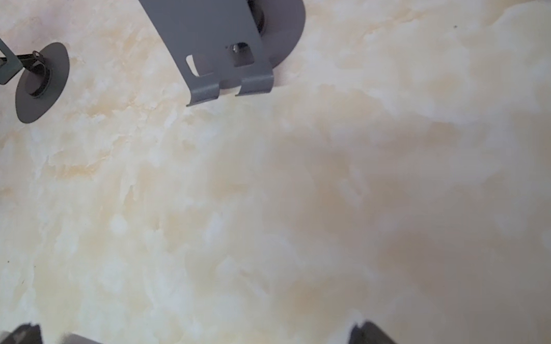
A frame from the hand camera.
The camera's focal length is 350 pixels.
more distant of pixel [197, 212] / pixel [424, 251]: pixel [197, 212]
distance camera to pixel [415, 100] (cm): 19
estimated depth of pixel [510, 323] (cm): 16
pixel [17, 97] depth value (cm): 32
lens-to-pixel [344, 108] distance (cm): 20
point-to-point distance pixel [344, 108]–pixel [465, 208] (cm): 7
measured depth of pixel [465, 208] (cm): 17
